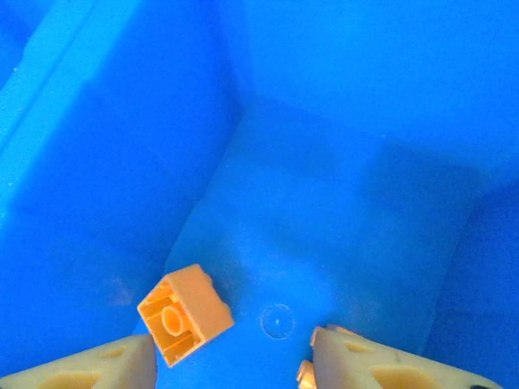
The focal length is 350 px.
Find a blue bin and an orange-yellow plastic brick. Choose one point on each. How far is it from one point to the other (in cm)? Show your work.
Blue bin: at (317, 150), depth: about 18.6 cm
Orange-yellow plastic brick: at (183, 312), depth: about 14.8 cm
Offset in the image plane: about 10.0 cm
Depth offset = 18.6 - 14.8 = 3.8 cm
Distance = sqrt(offset in the image plane^2 + depth offset^2) = sqrt(10.0^2 + 3.8^2) = 10.7 cm
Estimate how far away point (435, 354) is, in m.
0.142
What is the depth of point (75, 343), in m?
0.132
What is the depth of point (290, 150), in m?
0.188
